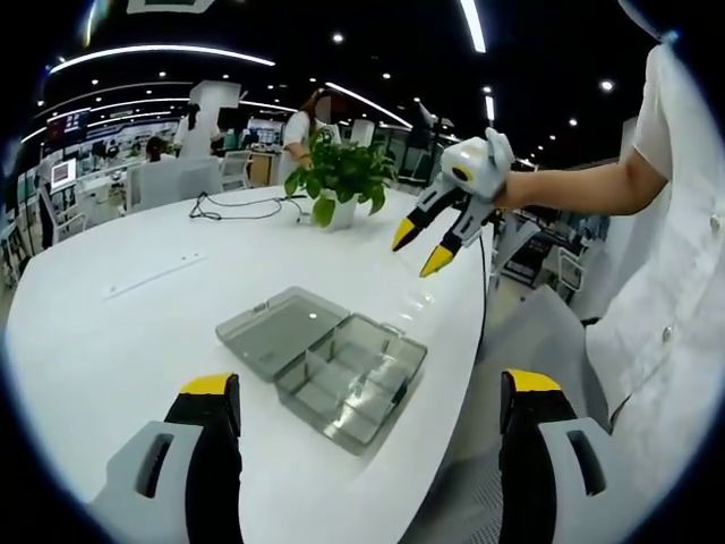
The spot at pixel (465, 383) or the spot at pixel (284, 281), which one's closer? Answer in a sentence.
Between the spot at pixel (284, 281) and the spot at pixel (465, 383), the one more in the foreground is the spot at pixel (465, 383).

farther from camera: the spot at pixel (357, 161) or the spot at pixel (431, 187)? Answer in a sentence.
For the spot at pixel (357, 161) versus the spot at pixel (431, 187), the deeper object is the spot at pixel (357, 161).

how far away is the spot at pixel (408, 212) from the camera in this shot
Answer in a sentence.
The z-distance from the camera to the spot at pixel (408, 212) is 122.6 cm.

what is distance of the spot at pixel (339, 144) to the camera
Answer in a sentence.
Relative to the camera, the spot at pixel (339, 144) sits at a depth of 66.3 cm.

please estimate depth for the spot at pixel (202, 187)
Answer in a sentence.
From the lens, the spot at pixel (202, 187) is about 92.0 cm away.

